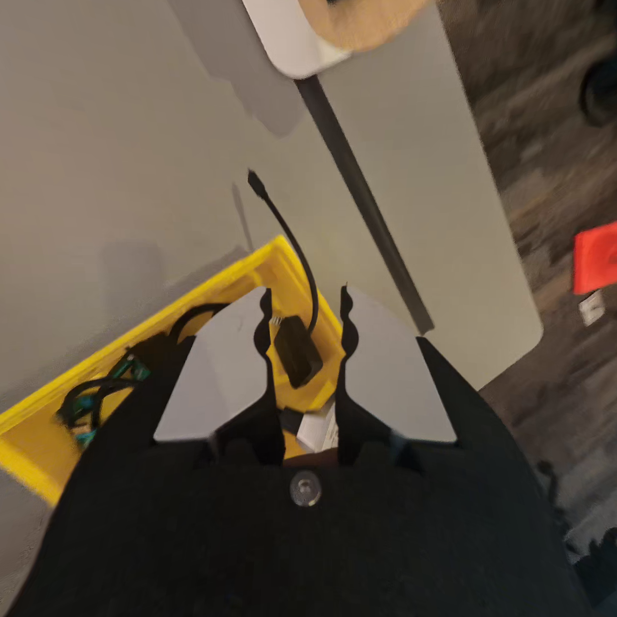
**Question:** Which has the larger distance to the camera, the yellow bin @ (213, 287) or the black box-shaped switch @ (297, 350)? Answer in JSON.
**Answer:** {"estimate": "black box-shaped switch"}

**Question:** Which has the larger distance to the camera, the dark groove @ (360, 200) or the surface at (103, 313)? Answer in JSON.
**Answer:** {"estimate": "dark groove @ (360, 200)"}

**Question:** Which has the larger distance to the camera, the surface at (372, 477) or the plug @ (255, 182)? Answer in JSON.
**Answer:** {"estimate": "plug @ (255, 182)"}

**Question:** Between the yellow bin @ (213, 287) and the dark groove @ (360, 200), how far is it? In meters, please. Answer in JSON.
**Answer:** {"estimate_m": 0.200}

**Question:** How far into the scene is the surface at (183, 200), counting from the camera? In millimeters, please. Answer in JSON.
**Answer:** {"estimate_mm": 257}

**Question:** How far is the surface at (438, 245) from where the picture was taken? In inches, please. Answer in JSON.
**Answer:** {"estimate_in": 13.1}

